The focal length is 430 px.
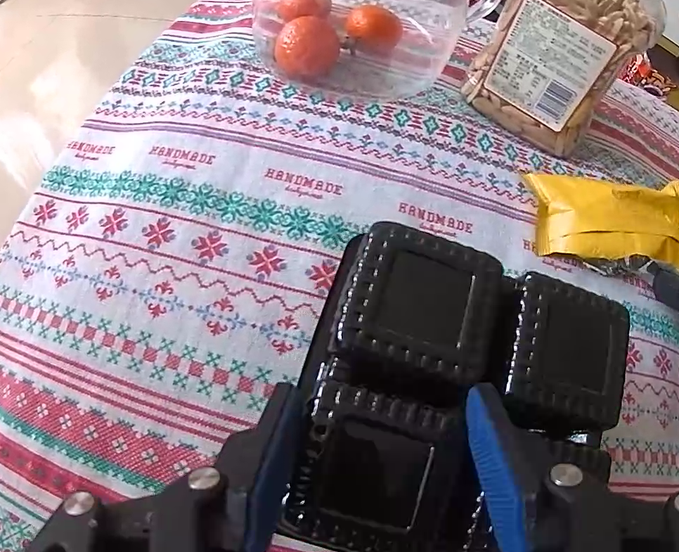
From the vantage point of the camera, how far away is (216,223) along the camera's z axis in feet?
0.66

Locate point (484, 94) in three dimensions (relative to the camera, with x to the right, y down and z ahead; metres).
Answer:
(0.091, -0.117, 0.249)

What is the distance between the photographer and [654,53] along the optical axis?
0.78m

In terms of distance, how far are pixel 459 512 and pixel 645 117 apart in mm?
374

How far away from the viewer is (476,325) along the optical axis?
0.404 feet

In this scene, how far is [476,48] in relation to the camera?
0.29 m

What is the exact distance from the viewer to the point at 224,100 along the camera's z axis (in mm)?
238

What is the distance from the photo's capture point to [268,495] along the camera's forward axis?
0.08m

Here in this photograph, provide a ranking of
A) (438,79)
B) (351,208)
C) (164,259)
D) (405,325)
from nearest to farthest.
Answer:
(405,325) < (164,259) < (351,208) < (438,79)

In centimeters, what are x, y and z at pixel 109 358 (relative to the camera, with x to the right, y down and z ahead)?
(-10.1, 3.5, 16.7)

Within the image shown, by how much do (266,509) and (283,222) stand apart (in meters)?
0.15

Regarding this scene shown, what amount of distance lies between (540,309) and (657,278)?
142 millimetres

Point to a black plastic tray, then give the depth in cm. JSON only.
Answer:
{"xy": [438, 337], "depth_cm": 12.1}

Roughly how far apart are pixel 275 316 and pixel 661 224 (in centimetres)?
22.3

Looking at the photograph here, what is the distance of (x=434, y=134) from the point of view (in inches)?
9.56

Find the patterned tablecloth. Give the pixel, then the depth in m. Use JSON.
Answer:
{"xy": [177, 236], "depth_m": 0.196}

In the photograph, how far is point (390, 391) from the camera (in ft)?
0.41

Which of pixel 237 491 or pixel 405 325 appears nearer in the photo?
pixel 237 491

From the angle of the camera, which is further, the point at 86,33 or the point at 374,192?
the point at 86,33
